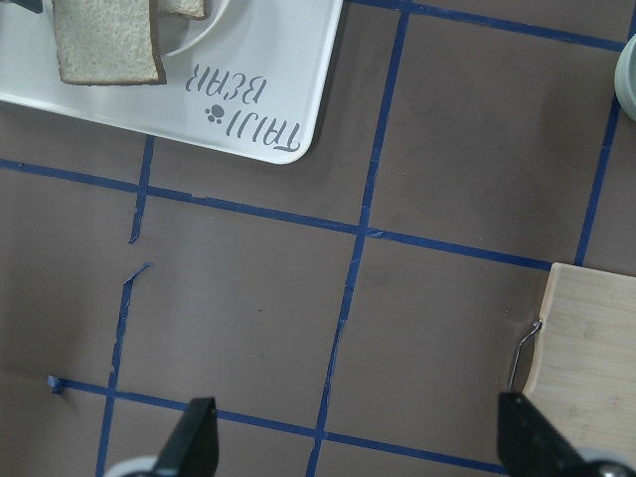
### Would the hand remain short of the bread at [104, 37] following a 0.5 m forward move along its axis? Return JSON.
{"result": false}

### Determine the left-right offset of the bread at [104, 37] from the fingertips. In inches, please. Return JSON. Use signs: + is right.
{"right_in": -8.8}

